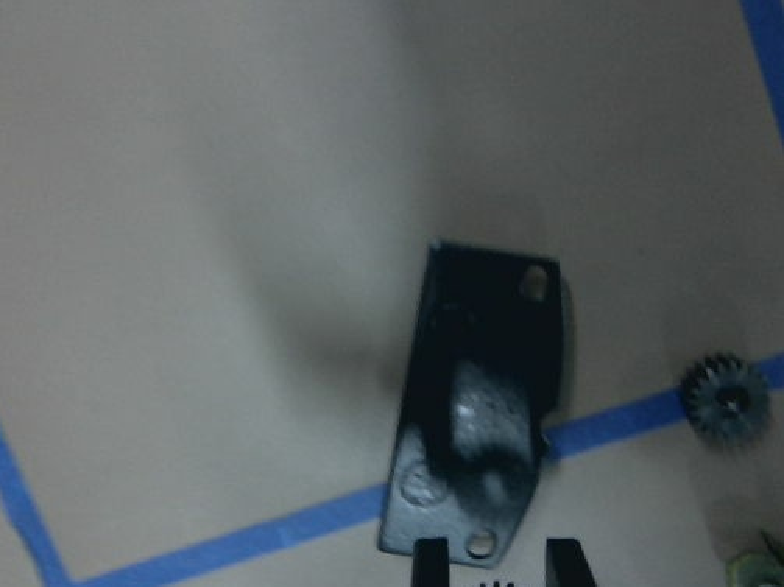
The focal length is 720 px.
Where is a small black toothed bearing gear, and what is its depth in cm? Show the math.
Pixel: (722, 391)
Opposite edges: (724, 354), (724, 444)
Apparent span = 444 - 354 = 90 px
Actual span ≈ 2.5 cm
Distance = focal length × actual span / apparent span = 720 × 2.5 / 90 = 20.0 cm
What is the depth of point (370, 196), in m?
0.193
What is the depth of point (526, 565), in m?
0.209
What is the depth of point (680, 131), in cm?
18.8
